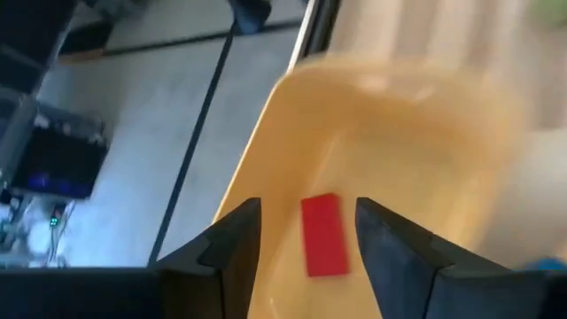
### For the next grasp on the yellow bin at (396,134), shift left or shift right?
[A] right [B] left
[A] right

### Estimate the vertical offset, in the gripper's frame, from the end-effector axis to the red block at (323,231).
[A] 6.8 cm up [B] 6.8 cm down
[B] 6.8 cm down

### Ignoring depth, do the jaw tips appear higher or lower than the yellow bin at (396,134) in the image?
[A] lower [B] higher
[A] lower

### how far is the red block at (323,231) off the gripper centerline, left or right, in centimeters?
1.9 cm to the right

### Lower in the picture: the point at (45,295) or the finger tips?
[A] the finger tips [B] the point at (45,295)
[B] the point at (45,295)

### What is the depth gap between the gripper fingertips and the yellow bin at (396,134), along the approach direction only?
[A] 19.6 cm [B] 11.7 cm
[B] 11.7 cm

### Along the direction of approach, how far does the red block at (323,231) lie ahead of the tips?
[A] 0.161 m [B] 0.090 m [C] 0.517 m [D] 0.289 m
[B] 0.090 m

